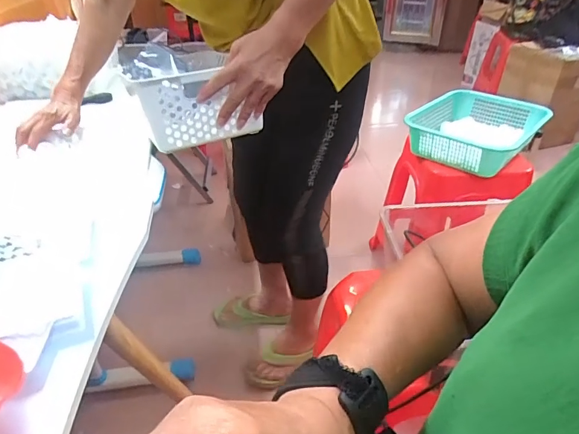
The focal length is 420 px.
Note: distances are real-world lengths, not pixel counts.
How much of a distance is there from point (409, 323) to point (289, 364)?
884 mm

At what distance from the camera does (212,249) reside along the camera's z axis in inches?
62.73

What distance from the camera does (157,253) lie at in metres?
1.51

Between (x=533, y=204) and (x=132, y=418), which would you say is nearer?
(x=533, y=204)

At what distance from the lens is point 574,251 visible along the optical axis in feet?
0.69

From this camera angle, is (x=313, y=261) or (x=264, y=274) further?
(x=264, y=274)

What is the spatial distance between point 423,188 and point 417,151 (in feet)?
0.44

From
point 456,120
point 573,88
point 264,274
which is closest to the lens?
point 264,274

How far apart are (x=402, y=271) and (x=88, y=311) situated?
29.8 cm

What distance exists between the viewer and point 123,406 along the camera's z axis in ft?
3.39

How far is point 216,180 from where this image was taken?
2059mm

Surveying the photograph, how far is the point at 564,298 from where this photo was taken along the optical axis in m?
0.20

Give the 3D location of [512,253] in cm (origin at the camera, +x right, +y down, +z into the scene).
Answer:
(14.3, 2.3, 27.2)

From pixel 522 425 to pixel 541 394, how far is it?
17 mm

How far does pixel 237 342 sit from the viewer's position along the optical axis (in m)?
1.26

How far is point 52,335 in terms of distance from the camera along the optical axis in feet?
1.27

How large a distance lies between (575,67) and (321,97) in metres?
2.18

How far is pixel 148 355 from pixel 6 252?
1.180ft

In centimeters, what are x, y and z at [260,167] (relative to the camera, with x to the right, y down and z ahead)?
(-5.8, -9.8, 83.8)

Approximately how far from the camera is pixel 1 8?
110.7 centimetres

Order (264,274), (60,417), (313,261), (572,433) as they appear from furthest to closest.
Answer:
(264,274)
(313,261)
(60,417)
(572,433)

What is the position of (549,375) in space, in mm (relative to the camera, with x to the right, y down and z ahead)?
(115, 70, 188)
